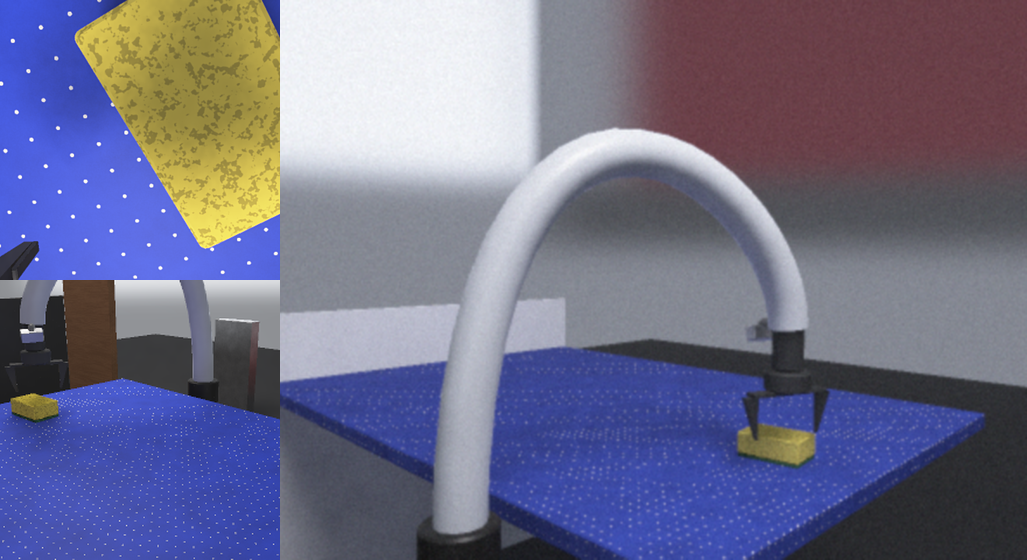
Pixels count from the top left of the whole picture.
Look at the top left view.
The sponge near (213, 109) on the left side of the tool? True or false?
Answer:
False
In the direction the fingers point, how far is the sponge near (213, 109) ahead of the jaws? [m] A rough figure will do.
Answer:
It's 0.01 metres.
